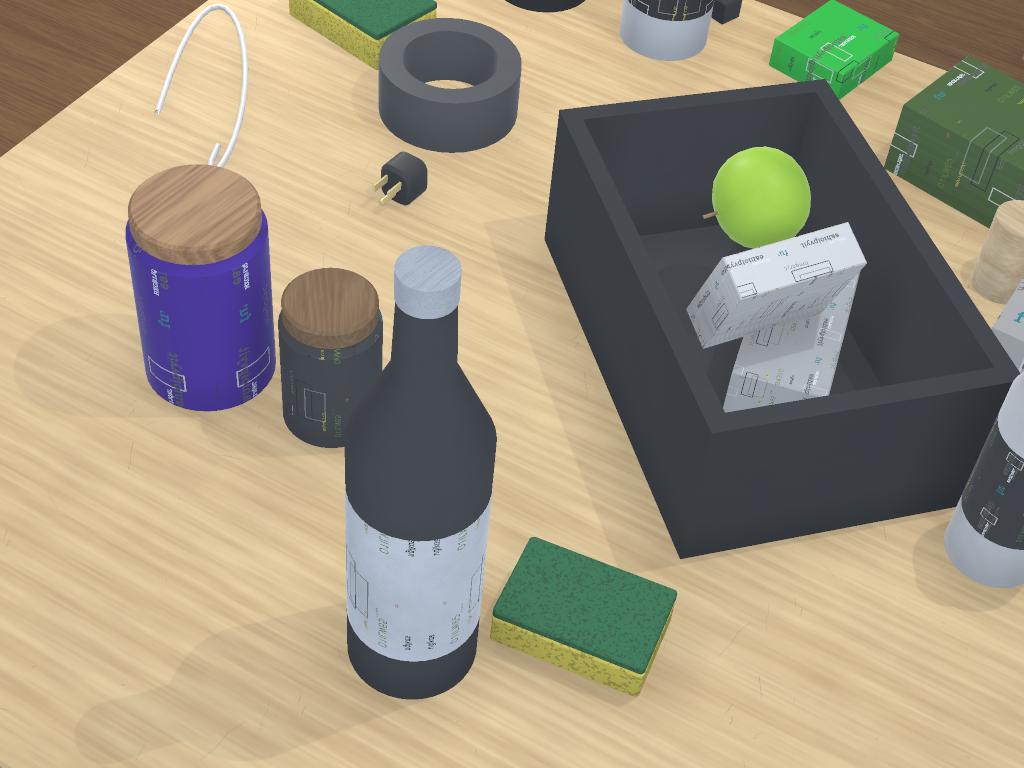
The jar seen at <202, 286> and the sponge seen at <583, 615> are 0.299 m apart.
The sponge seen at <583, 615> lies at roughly 0.899 m from the camera.
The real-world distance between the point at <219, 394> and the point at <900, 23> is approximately 2.127 m.
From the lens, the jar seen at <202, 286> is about 0.935 m away.
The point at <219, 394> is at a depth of 1.007 m.
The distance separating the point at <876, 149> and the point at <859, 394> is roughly 0.414 m.
